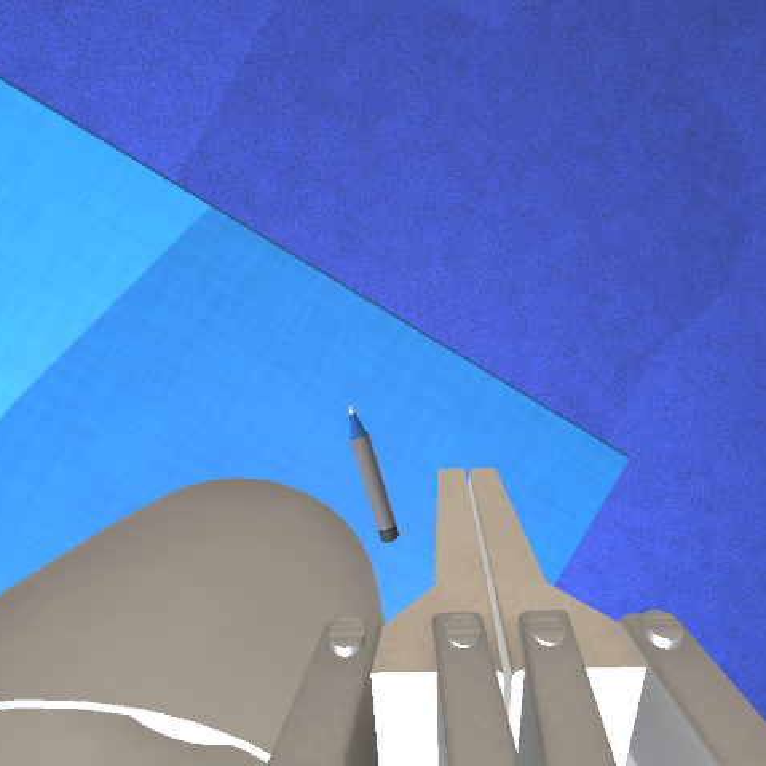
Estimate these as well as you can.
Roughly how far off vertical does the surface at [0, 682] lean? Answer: 0 deg
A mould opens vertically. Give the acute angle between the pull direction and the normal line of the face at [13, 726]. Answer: 87 deg
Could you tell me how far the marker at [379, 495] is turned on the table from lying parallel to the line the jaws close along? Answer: 76 deg
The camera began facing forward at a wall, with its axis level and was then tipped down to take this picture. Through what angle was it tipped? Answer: 84 deg
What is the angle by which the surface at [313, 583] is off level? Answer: 88 deg
